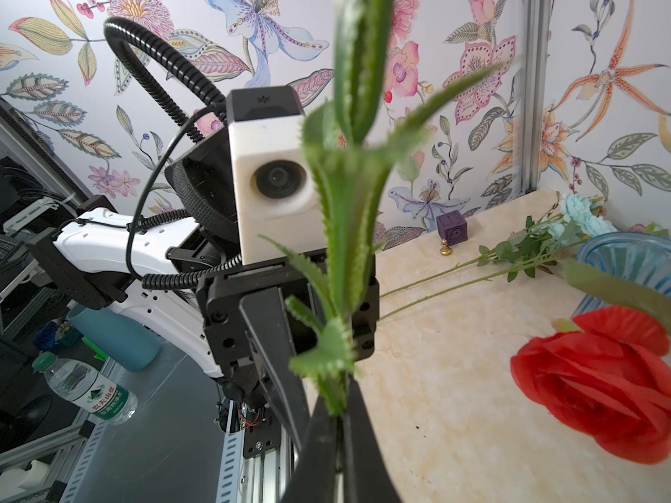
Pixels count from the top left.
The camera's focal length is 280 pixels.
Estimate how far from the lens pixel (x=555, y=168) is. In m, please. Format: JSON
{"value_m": 0.676}
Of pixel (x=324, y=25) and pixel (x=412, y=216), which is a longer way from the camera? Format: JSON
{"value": "pixel (x=412, y=216)"}
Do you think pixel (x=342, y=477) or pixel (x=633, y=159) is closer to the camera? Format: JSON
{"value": "pixel (x=342, y=477)"}
